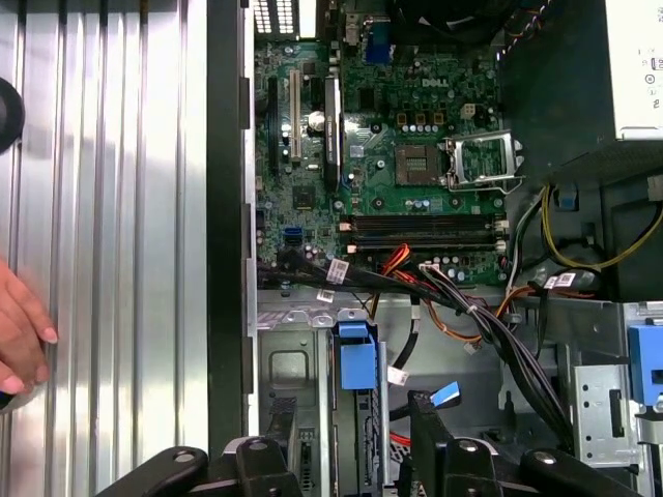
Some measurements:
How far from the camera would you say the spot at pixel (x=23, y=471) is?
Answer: 379 millimeters.
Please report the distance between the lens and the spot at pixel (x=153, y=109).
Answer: 408 millimeters.
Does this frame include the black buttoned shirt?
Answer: No.
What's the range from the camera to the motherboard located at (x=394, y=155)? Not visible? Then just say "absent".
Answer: 400 millimeters.
